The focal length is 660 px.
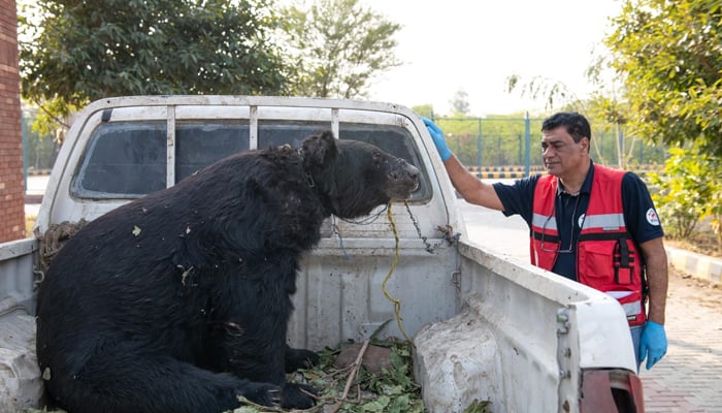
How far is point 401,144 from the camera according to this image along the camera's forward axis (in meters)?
4.21

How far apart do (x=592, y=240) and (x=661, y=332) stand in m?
0.60

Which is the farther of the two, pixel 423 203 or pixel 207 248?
pixel 423 203

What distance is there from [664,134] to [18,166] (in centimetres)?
949

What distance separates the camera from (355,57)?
28500mm

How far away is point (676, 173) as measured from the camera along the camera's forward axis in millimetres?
10898

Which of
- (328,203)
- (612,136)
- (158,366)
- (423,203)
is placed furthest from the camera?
(612,136)

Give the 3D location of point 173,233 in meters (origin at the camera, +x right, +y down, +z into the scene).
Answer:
(-0.82, 0.12, 2.89)

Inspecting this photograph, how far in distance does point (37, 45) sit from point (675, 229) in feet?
37.0

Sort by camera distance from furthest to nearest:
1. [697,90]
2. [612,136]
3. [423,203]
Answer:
[612,136] > [697,90] > [423,203]

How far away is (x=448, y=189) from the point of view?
13.1ft

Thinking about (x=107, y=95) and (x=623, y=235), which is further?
(x=107, y=95)

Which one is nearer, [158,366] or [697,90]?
[158,366]

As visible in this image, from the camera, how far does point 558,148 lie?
3.79 m

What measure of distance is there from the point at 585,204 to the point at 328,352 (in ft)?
5.50

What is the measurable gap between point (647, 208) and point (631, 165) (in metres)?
14.1

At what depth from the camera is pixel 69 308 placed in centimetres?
276

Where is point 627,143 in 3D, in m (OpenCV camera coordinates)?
(12.61, -3.00, 31.23)

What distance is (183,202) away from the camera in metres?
3.00

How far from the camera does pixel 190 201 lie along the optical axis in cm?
300

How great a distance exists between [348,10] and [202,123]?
25.0m

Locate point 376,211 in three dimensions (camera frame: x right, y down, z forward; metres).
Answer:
(0.10, 0.03, 3.95)

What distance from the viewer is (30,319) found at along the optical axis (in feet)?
10.6
